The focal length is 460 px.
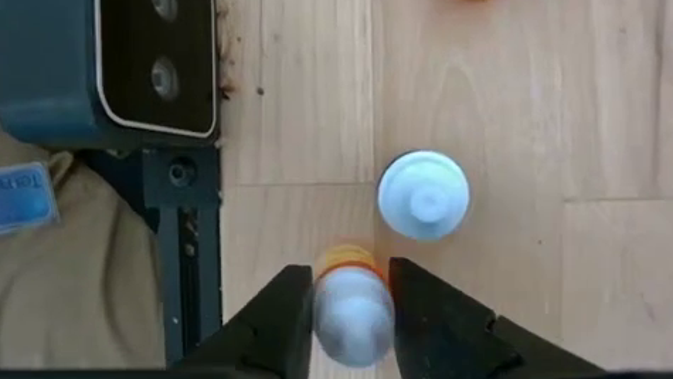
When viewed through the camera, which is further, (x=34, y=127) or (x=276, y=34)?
(x=276, y=34)

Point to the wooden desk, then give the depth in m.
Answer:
[643, 124], 0.114 m

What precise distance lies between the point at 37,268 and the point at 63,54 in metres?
0.384

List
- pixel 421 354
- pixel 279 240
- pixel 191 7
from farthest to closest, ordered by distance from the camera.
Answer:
pixel 279 240
pixel 191 7
pixel 421 354

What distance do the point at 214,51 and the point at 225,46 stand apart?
0.010m

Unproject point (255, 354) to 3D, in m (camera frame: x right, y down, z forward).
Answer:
(-0.011, 0.022, 0.061)

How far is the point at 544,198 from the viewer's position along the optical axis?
11.8 centimetres

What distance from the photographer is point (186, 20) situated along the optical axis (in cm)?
10.7

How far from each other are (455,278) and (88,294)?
14.74 inches

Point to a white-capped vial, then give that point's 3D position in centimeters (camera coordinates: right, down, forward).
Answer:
(352, 320), at (0.3, 2.4, 8.4)

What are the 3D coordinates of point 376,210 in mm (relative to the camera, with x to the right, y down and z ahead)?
(10, 6, 125)

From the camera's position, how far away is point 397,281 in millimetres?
96

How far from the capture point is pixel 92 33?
0.080 m

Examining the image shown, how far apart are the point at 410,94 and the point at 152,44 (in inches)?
2.54

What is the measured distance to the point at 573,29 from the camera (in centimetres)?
11.5

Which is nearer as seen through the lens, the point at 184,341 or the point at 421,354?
the point at 421,354

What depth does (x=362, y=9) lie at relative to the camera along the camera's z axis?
123mm

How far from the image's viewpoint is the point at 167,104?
0.100 m

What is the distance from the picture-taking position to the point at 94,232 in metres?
0.423
